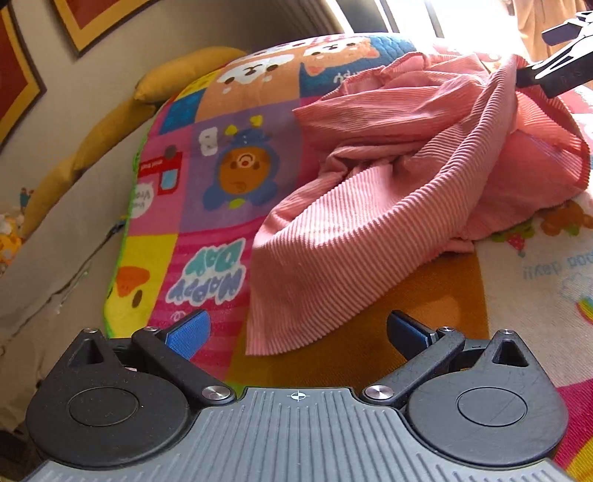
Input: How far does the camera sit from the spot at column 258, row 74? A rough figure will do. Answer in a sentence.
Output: The spot at column 258, row 74 has a depth from the camera of 43 cm.
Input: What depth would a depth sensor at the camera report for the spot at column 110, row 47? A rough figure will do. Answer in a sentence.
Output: From the look of it, the spot at column 110, row 47 is 77 cm from the camera.
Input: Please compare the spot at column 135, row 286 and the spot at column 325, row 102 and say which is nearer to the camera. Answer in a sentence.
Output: Between the spot at column 135, row 286 and the spot at column 325, row 102, the lens is nearest to the spot at column 325, row 102.
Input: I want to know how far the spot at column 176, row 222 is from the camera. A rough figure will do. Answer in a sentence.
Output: The z-distance from the camera to the spot at column 176, row 222 is 42 cm.
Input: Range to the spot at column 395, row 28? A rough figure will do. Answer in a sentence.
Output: From the look of it, the spot at column 395, row 28 is 229 cm from the camera.
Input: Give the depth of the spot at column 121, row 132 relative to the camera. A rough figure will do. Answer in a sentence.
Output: From where the picture was taken, the spot at column 121, row 132 is about 83 cm away.
